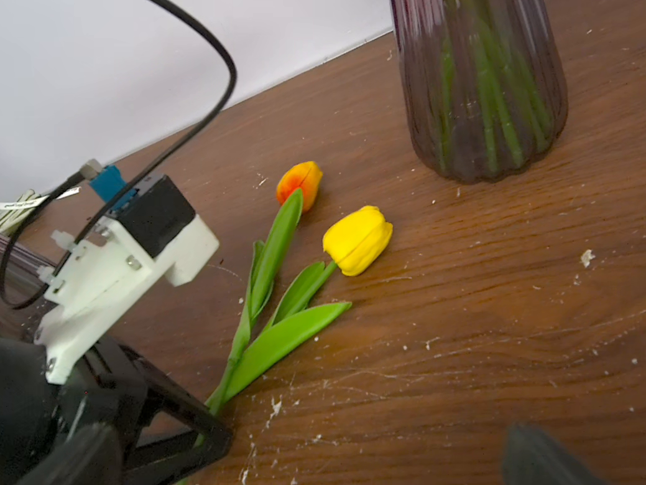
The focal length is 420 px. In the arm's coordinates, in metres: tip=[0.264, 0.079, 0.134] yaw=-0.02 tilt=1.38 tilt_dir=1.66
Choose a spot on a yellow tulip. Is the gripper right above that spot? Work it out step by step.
Yellow tulip: at (357, 240)
Going straight down, the gripper lands: below the picture
Offset right in the picture ≈ -0.003 m
Offset up in the picture ≈ 0.157 m
Picture right, in the arm's axes = (cos(yaw), sin(yaw)) = (cos(-0.02), sin(-0.02)) = (1.000, -0.020)
Picture up, in the arm's axes = (-sin(yaw), cos(yaw)) = (0.020, 1.000)
Move = offset right × picture right + offset up × picture up = -0.003 × (1.000, -0.020) + 0.157 × (0.020, 1.000) = (0.000, 0.157) m
Goal = tip + move = (0.264, 0.079) + (0.000, 0.157) = (0.264, 0.236) m
Length of the move = √(0.000² + 0.157²) = 0.157 m
Lined up (within 0.02 m)? 0.157 ≥ 0.02, so no
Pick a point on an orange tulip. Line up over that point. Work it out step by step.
Orange tulip: at (296, 179)
Going straight down, the gripper lands: below the picture
Offset right in the picture ≈ -0.048 m
Offset up in the picture ≈ 0.253 m
Picture right, in the arm's axes = (cos(yaw), sin(yaw)) = (cos(-0.02), sin(-0.02)) = (1.000, -0.020)
Picture up, in the arm's axes = (-sin(yaw), cos(yaw)) = (0.020, 1.000)
Move = offset right × picture right + offset up × picture up = -0.048 × (1.000, -0.020) + 0.253 × (0.020, 1.000) = (-0.043, 0.254) m
Goal = tip + move = (0.264, 0.079) + (-0.043, 0.254) = (0.221, 0.333) m
Length of the move = √((-0.043)² + 0.254²) = 0.258 m
Already lined up (within 0.02 m)? 0.258 ≥ 0.02, so no
